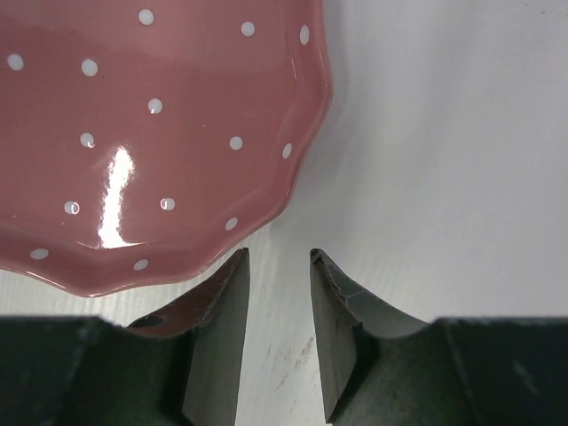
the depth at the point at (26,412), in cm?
2.9
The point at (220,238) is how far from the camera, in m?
0.162
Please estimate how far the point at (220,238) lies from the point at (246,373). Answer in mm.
85
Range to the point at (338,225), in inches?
7.0
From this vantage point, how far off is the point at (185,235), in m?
0.168
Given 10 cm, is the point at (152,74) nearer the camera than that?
nope
